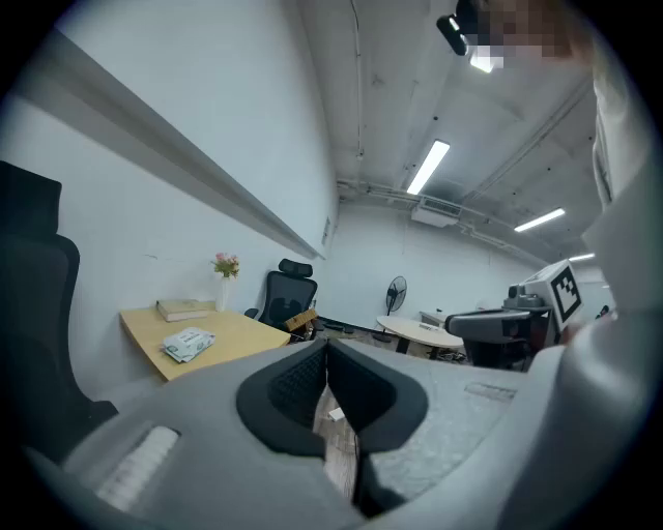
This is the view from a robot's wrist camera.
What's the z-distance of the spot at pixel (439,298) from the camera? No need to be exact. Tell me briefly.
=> That's 334 centimeters.
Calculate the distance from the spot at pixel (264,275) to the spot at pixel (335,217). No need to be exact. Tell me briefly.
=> Best guess: 262 centimeters.
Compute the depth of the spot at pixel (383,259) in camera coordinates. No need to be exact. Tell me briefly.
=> Approximately 367 centimeters.
